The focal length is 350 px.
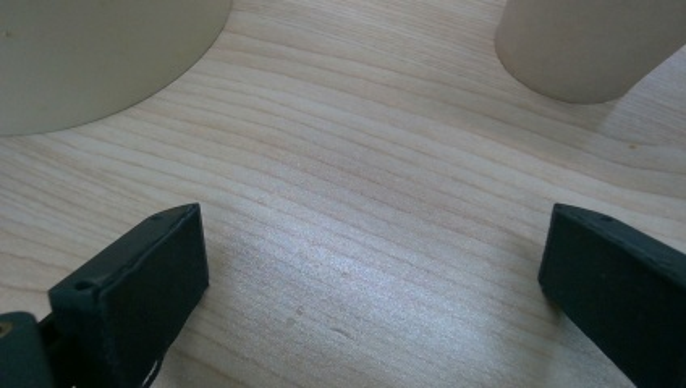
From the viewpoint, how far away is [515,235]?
10.3 centimetres

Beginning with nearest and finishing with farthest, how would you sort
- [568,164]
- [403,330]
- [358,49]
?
1. [403,330]
2. [568,164]
3. [358,49]

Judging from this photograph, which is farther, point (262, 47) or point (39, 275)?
point (262, 47)

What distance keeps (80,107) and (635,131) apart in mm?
186

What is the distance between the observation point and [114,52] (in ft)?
0.351

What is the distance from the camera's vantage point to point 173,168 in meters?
0.113

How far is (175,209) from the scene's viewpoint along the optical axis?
7.9cm

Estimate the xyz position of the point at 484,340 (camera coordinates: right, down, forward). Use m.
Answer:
(0.037, 0.038, 0.090)

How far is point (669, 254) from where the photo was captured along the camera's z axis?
60 mm

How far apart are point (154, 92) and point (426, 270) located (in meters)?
0.112

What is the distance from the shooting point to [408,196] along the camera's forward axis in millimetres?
109

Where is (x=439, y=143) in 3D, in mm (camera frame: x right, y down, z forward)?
(33, -17, 117)

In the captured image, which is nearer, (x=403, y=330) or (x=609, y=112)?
(x=403, y=330)

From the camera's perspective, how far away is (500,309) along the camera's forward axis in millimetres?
94

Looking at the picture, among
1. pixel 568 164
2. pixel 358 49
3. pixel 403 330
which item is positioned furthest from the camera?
pixel 358 49

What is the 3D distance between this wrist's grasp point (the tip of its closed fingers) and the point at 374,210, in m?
0.006

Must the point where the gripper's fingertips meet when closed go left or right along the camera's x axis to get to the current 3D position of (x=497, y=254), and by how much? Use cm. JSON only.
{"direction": "right", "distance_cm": 3.6}

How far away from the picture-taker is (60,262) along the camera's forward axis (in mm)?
100

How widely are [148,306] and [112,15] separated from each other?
3.41 inches

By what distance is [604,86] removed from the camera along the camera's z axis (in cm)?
11.6

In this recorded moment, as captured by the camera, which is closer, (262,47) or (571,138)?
(571,138)

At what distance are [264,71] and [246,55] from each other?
12 mm

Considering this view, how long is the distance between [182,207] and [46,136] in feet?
0.258

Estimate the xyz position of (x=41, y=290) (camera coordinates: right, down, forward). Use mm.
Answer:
(-83, 27, 96)

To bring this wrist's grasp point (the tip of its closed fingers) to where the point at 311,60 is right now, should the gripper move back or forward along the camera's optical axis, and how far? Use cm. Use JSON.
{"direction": "forward", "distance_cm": 2.3}

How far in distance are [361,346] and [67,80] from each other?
116mm

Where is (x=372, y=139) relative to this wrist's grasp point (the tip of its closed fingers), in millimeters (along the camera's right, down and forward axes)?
(2, -25, 6)
